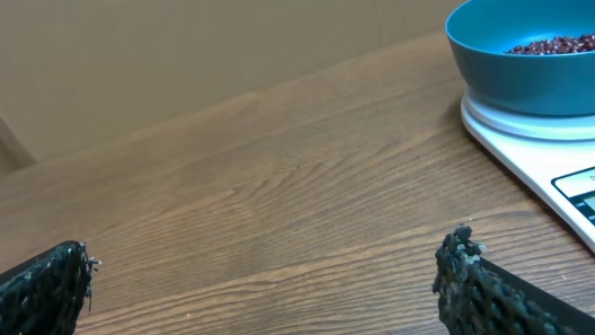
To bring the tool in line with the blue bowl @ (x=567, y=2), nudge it right.
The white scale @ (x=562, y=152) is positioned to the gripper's right.
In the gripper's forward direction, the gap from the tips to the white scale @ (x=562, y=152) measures 0.162 m.
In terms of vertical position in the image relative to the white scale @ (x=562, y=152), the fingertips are further down.
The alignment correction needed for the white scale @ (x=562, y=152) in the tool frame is 0.217 m right and 0.058 m down.
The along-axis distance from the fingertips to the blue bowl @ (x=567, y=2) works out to 0.289 m.
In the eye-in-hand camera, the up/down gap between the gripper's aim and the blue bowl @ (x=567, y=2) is 0.032 m up.
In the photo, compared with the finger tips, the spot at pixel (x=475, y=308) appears lower.
